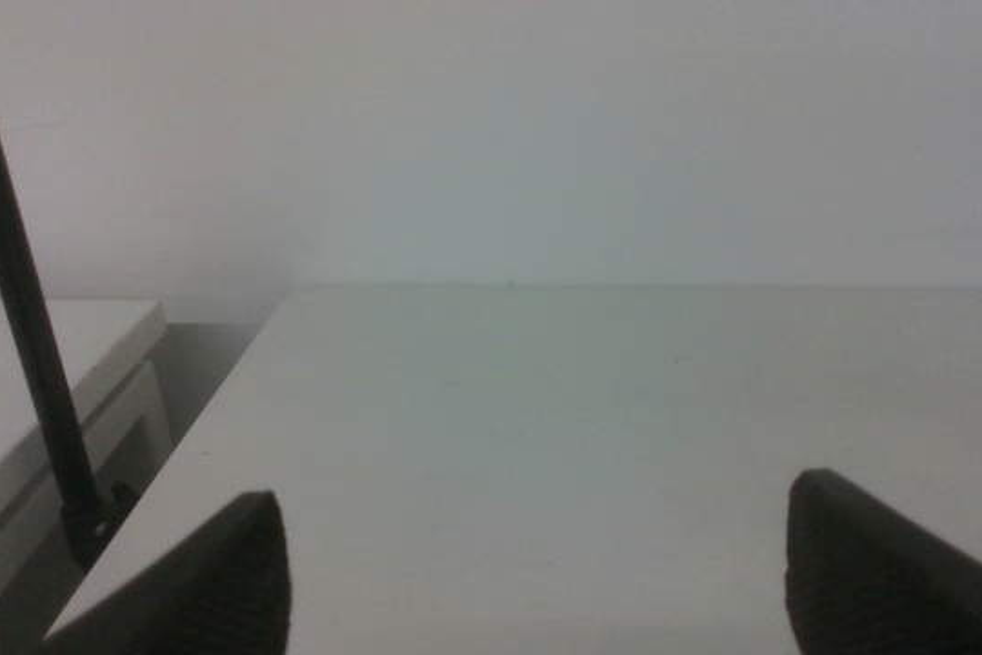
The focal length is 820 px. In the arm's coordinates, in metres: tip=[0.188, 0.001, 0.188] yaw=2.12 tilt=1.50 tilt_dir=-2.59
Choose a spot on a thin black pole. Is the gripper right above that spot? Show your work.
Thin black pole: pixel (19, 312)
Going straight down, the gripper lands: below the picture
Error right in the picture ≈ -0.252 m
Error up in the picture ≈ 0.286 m
Picture right, in the arm's axes = (cos(yaw), sin(yaw)) = (cos(2.12), sin(2.12)) = (-0.522, 0.853)
Picture up, in the arm's axes = (-sin(yaw), cos(yaw)) = (-0.853, -0.522)
Move = error right · picture right + error up · picture up = -0.252 · (-0.522, 0.853) + 0.286 · (-0.853, -0.522) = (-0.112, -0.364) m
Goal = tip + move = (0.188, 0.001) + (-0.112, -0.364) = (0.076, -0.363) m
Distance to move = √((-0.112)² + (-0.364)²) = 0.381 m
Lined up (within 0.02 m)? 0.381 ≥ 0.02, so no
